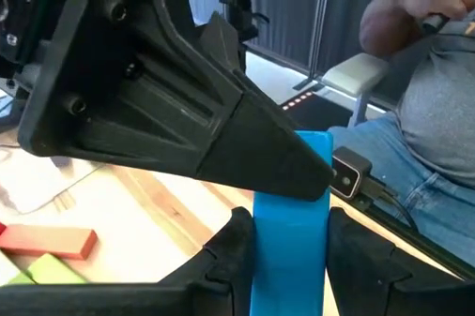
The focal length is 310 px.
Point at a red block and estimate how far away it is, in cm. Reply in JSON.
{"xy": [25, 239], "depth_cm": 30.5}
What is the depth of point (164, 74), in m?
0.081
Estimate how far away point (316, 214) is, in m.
0.090
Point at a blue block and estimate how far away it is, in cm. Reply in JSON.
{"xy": [290, 219], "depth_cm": 9.0}
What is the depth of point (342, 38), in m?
1.945
